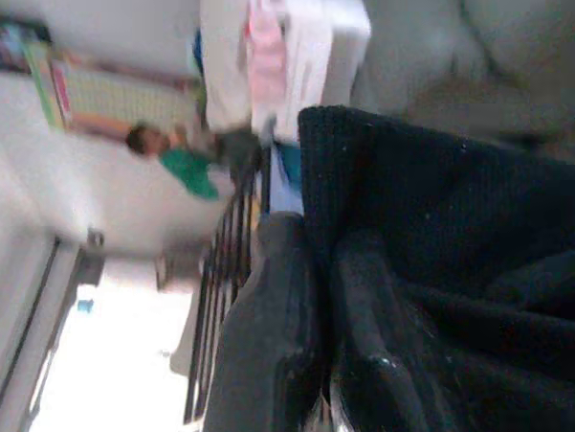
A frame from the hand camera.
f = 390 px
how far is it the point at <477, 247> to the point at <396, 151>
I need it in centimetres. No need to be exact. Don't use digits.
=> four centimetres
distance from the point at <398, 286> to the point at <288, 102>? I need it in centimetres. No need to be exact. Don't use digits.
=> one hundred two centimetres
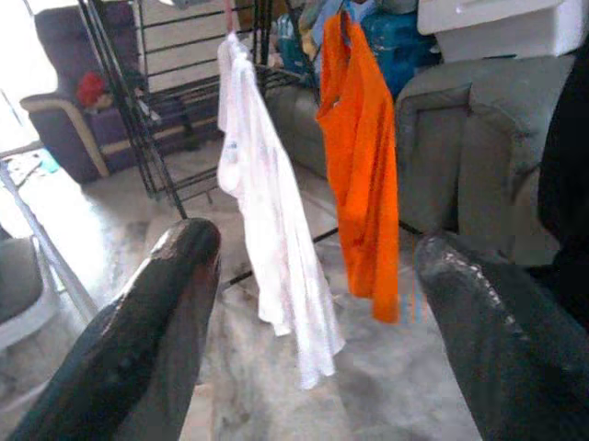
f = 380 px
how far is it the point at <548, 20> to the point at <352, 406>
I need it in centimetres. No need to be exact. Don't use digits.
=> ninety-six centimetres
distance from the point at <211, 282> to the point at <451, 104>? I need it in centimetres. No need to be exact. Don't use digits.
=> ninety-two centimetres
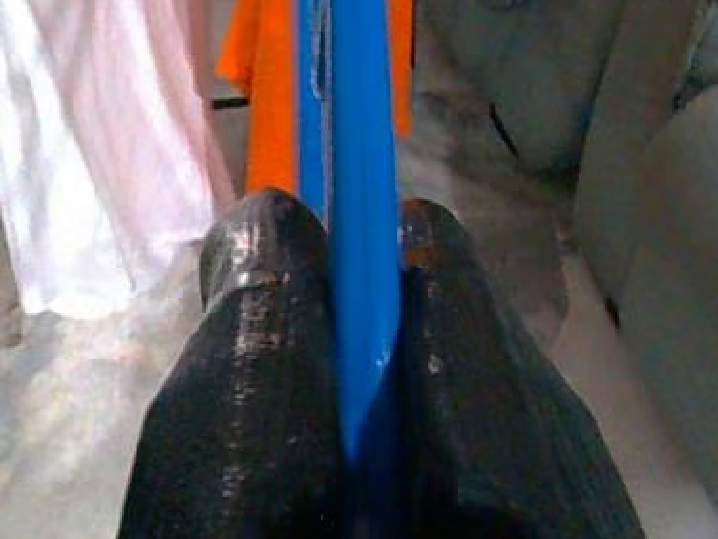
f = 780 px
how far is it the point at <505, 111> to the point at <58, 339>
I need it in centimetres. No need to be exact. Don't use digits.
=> sixty-seven centimetres
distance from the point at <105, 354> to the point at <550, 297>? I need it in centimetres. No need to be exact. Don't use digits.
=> fifty-seven centimetres
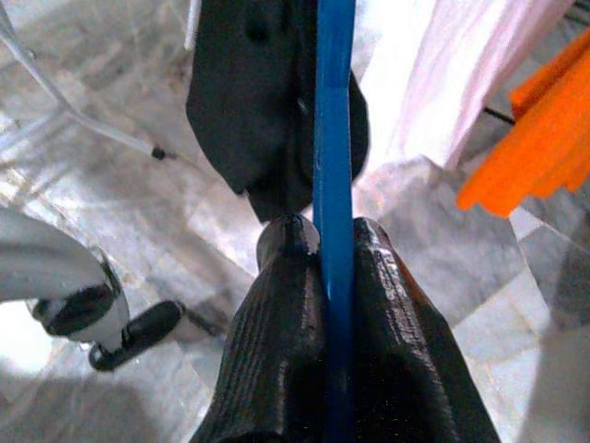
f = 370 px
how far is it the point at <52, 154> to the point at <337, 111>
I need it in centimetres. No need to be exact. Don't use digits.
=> one hundred seven centimetres
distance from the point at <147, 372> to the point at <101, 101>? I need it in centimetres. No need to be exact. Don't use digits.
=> seventy-three centimetres
